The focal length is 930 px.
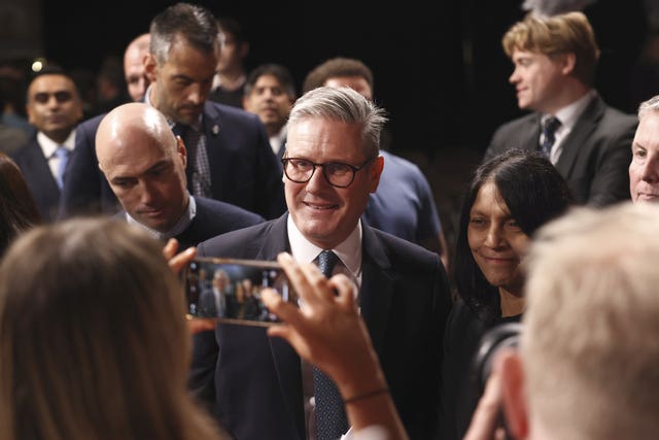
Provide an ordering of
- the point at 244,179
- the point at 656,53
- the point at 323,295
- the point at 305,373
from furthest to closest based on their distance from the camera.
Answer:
1. the point at 656,53
2. the point at 244,179
3. the point at 305,373
4. the point at 323,295

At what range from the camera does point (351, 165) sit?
2.27 metres

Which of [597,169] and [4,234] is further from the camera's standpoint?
[597,169]

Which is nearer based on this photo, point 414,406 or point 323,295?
point 323,295

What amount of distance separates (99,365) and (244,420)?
1.08 m

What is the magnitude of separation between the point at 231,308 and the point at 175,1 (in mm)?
7720

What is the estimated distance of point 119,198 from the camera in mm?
2688

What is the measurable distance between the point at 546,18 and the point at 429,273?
2293 millimetres

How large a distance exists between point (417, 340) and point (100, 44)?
7.53 m

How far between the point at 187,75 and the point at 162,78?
11 cm

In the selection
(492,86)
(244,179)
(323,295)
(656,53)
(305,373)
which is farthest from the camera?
(492,86)

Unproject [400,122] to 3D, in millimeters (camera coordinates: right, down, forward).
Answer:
(719, -997, 9469)

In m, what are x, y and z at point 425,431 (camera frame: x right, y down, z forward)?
(0.23, 0.50, 2.20)

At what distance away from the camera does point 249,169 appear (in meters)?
3.47

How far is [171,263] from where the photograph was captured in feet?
4.82

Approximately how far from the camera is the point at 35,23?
8719 millimetres

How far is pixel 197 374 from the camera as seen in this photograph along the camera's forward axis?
2158 mm

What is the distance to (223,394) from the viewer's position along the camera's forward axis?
6.99ft

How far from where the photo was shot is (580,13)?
4172 mm

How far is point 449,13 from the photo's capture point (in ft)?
30.0

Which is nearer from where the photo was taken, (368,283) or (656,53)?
(368,283)

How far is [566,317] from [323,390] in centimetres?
117

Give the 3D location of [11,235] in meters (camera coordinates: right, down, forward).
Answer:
(-0.75, 0.04, 2.21)
